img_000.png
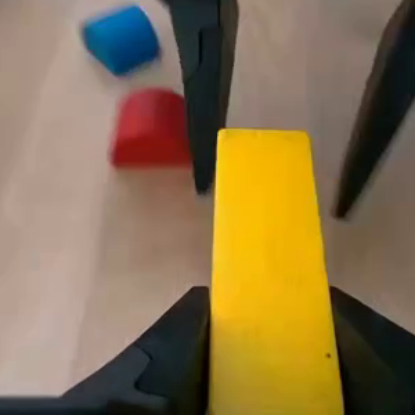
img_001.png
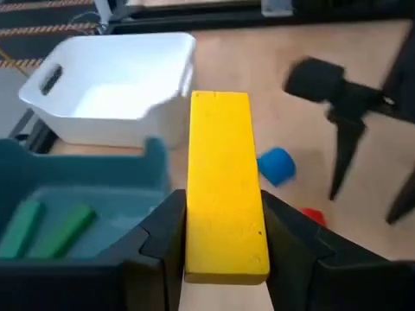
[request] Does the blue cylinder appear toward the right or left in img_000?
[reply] left
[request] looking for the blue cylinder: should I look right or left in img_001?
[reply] right
